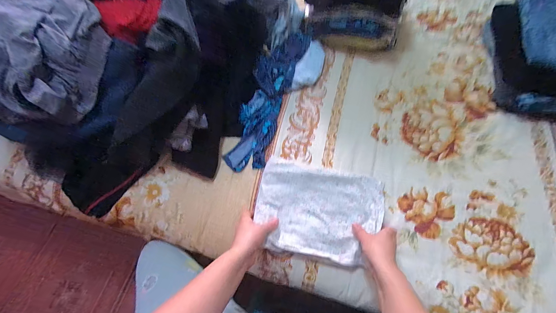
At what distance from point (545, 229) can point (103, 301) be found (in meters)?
1.387

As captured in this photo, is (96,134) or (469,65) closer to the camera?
(96,134)

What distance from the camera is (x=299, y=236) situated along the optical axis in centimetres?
51.0

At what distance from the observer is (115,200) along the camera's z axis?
577 mm

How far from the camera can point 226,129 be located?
62.2cm

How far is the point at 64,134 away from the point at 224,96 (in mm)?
342

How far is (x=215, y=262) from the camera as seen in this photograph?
40.2 centimetres

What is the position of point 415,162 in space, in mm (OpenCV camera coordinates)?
(321, 15, 595)

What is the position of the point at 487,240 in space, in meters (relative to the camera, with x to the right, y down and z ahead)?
(0.415, 0.167, 0.505)

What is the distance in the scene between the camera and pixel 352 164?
59.5 cm

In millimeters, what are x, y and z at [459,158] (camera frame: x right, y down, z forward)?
(425, 4, 595)

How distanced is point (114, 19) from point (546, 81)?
93.9 centimetres

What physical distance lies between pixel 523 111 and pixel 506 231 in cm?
30.7

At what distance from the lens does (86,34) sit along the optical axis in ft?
1.613

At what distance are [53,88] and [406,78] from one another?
81.8 centimetres

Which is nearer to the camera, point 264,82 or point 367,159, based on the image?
point 367,159

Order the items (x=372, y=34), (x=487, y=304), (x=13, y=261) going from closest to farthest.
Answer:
(x=487, y=304), (x=372, y=34), (x=13, y=261)

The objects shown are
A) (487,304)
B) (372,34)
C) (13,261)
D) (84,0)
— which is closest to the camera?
(487,304)

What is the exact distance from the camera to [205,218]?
1.800ft

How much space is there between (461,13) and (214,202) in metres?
0.907

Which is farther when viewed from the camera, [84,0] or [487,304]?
[84,0]

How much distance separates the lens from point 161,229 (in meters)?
0.558

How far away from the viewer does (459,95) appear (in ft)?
2.187
